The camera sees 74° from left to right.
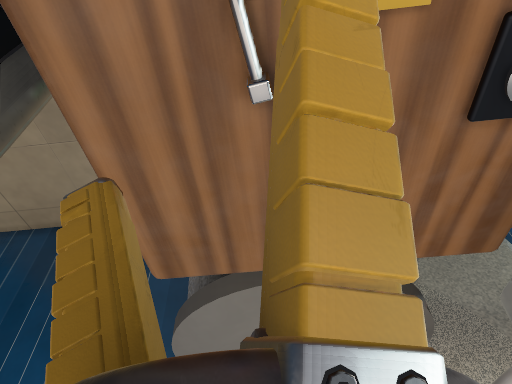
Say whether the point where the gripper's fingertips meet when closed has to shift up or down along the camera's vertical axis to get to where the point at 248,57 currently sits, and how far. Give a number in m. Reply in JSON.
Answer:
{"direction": "up", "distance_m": 0.095}

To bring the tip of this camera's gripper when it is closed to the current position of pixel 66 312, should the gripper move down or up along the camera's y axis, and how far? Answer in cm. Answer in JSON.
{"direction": "down", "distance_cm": 5.0}

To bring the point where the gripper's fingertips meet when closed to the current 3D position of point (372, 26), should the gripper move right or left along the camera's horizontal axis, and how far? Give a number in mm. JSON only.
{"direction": "right", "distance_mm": 25}

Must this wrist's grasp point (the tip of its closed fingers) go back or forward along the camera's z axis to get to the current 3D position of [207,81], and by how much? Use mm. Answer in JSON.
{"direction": "forward", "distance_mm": 166}

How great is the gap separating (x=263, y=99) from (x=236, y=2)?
0.077 meters

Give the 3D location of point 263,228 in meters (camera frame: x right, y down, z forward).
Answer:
(0.010, 0.048, 0.448)

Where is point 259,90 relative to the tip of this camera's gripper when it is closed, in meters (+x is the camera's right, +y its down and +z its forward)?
(0.005, -0.071, 0.150)

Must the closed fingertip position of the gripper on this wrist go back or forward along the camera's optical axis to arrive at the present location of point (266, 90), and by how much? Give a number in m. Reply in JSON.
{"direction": "forward", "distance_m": 0.150}

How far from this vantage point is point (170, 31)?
277mm

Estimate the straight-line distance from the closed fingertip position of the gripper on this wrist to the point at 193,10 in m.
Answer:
0.185

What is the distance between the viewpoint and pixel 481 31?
0.283 m

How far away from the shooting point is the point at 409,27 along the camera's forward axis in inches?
11.00

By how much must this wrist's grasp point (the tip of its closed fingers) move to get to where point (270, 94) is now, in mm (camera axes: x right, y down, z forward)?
(15, -68, 153)

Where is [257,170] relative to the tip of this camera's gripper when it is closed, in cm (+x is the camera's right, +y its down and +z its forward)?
(0.4, -0.8, 24.0)

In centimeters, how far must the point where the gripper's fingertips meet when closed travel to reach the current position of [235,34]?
18.1

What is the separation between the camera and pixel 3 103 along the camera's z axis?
1.959 ft

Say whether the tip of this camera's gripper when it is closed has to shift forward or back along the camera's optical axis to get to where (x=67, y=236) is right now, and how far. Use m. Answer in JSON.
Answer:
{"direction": "back", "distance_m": 0.022}

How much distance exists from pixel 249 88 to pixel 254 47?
33mm

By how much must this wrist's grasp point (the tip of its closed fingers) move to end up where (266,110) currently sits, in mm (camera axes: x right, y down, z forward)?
(12, -63, 188)
